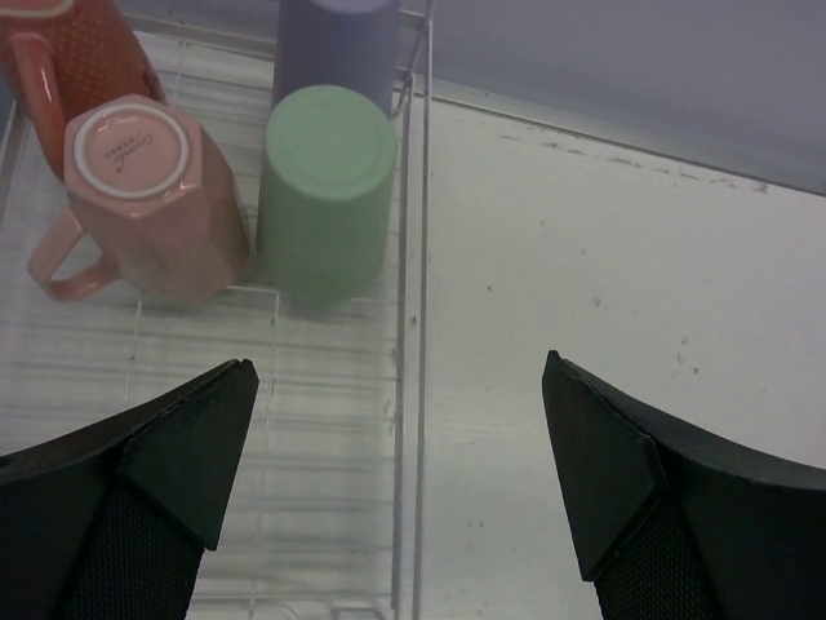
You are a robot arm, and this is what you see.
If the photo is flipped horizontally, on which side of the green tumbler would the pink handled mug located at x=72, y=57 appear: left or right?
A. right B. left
A
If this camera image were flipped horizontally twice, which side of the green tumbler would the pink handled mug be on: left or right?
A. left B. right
A
